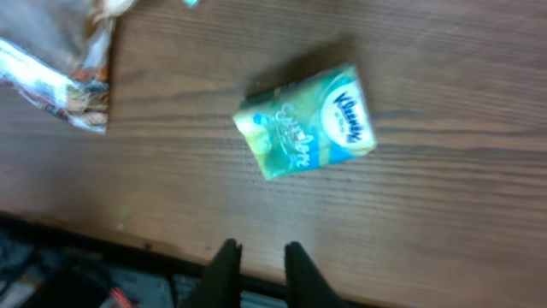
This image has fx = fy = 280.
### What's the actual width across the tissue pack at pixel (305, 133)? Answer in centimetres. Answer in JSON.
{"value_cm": 7.1}

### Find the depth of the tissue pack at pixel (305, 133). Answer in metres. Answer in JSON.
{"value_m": 0.159}

